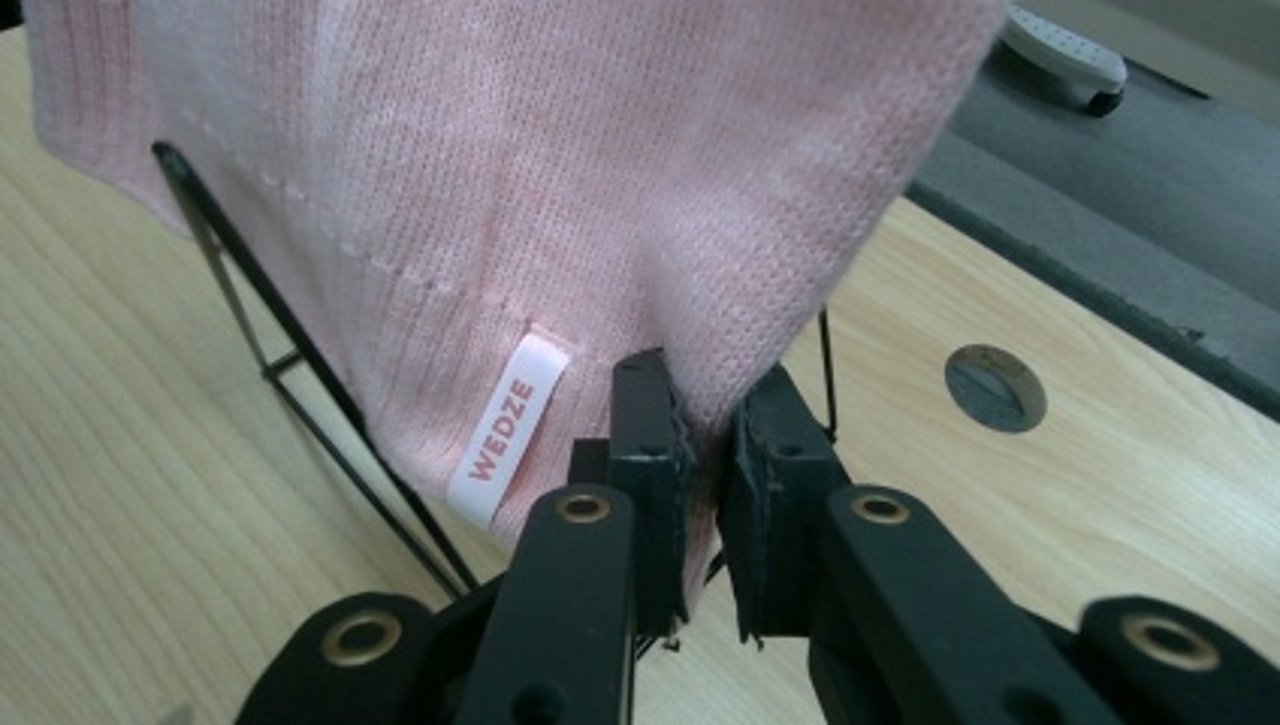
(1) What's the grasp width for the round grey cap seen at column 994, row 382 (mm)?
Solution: 50mm
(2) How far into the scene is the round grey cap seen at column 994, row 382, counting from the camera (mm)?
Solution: 325mm
